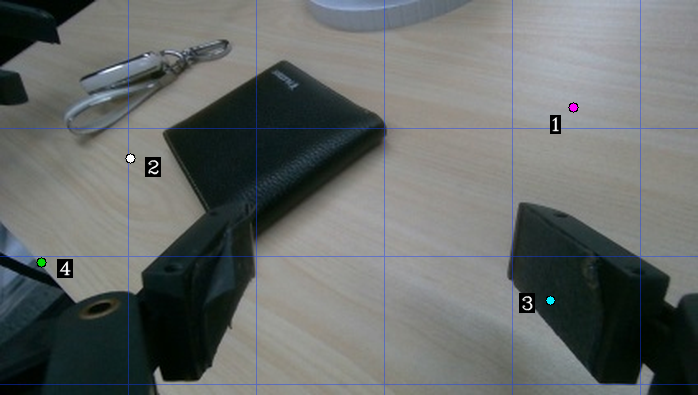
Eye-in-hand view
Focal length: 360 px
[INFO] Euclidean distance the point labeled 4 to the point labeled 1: 30.5 cm.
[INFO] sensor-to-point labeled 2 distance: 24.5 cm.
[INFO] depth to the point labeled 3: 8.2 cm.
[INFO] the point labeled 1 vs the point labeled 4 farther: The point labeled 4.
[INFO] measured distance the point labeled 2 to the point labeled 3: 26.0 cm.
